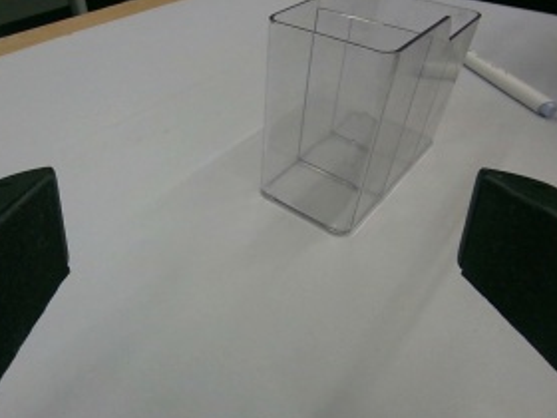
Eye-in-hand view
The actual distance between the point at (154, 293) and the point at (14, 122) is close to 20.3 cm.
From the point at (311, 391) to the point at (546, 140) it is 26.2 cm.
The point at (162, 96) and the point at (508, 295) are 31.5 cm apart.
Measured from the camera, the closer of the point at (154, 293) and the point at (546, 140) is the point at (154, 293).
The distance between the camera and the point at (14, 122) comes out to 30.6 cm.
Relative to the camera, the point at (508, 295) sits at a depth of 8.0 cm.
